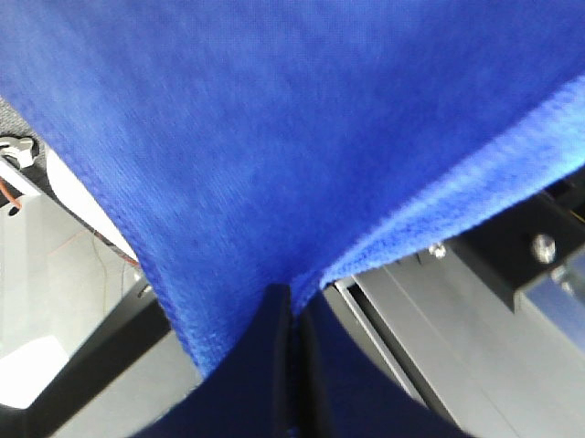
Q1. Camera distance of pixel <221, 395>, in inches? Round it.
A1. I'd estimate 3 inches.

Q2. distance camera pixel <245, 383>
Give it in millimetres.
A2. Approximately 73 millimetres.

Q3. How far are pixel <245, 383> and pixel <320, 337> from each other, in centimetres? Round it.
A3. Somewhere around 2 centimetres.

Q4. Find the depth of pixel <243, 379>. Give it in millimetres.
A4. 75 millimetres.

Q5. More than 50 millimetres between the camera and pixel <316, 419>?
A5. Yes

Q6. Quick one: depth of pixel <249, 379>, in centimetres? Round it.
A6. Close to 7 centimetres.

